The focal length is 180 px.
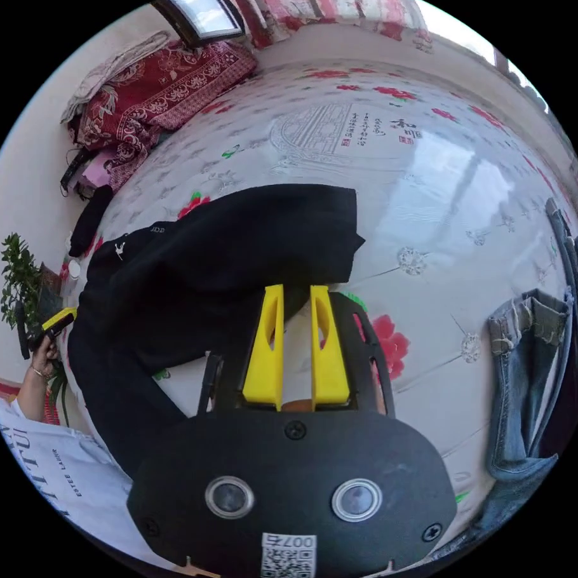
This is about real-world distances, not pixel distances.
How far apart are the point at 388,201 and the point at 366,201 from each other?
0.03m

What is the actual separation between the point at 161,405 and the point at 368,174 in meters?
0.37

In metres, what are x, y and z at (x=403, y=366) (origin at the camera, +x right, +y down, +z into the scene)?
(0.094, 0.063, 0.120)

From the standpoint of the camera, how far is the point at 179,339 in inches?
6.48

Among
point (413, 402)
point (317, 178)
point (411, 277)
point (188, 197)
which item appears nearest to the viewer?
point (413, 402)

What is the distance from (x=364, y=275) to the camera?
14.9 centimetres

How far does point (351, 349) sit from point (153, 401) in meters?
0.23

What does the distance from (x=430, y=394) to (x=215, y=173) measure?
406 mm

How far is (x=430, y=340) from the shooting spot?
0.391 ft

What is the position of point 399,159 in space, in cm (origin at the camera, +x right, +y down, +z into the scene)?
(15.2, -17.9, 17.9)

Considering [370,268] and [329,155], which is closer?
[370,268]

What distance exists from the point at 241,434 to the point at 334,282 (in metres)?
0.13

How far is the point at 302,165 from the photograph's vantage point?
0.684ft

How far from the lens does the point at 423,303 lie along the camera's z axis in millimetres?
129

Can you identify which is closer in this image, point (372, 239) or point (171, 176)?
point (372, 239)

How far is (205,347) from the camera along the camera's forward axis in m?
0.16

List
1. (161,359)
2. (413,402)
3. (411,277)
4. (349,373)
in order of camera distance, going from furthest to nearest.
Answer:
(161,359) → (411,277) → (413,402) → (349,373)

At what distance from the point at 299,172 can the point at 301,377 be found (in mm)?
237

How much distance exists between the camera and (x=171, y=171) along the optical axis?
0.31 meters

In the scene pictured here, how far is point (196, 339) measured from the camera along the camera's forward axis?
16.3 cm

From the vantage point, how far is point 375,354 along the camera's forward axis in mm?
70

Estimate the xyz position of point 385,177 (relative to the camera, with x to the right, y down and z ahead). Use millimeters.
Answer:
(118, -137, 175)
